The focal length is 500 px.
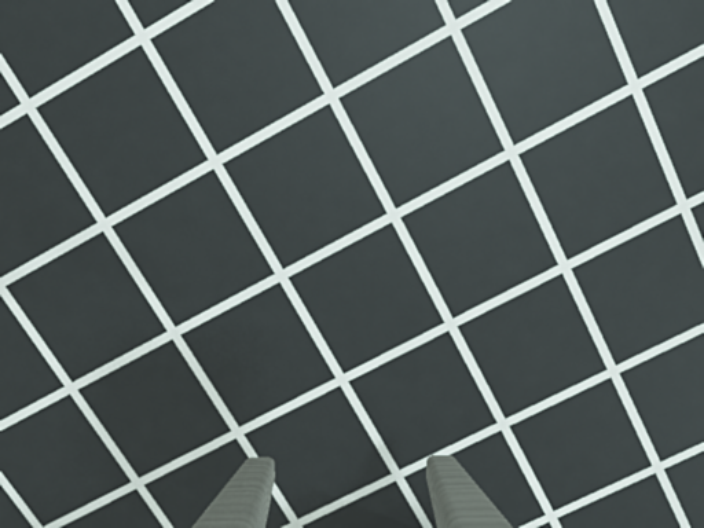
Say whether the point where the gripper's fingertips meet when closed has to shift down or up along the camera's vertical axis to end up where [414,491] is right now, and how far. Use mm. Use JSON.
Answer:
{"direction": "down", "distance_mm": 23}

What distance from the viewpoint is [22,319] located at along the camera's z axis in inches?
5.38

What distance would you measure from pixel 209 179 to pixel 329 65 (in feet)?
0.14

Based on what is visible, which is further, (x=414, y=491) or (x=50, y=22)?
(x=414, y=491)

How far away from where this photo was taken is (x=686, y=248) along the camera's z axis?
134mm

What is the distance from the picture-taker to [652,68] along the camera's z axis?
125 mm

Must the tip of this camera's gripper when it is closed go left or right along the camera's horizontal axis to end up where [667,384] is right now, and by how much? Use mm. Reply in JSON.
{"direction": "right", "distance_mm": 89}

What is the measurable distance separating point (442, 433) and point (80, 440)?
4.06 inches

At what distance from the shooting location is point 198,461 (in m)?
0.14

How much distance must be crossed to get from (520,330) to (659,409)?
4.7 centimetres

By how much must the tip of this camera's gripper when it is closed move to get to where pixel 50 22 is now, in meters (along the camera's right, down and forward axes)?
(-0.073, -0.102, 0.014)

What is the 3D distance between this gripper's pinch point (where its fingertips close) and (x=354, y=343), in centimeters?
3.8

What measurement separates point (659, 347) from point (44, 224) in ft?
0.55

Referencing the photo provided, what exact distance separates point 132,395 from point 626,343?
13.8cm

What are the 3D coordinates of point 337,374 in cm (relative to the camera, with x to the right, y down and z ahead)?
(-0.4, 3.1, 14.0)

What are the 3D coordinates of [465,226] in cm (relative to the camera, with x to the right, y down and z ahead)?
(3.0, -1.0, 13.2)

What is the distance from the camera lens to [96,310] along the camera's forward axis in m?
0.14

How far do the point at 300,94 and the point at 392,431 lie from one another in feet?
0.31

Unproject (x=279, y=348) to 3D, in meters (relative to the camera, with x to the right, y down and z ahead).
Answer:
(-0.020, 0.023, 0.139)

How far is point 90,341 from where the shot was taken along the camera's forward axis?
0.14 m

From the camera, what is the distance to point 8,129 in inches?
4.99

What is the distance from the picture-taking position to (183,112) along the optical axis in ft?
0.41

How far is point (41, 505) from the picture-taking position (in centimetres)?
14.8

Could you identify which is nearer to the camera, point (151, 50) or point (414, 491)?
point (151, 50)
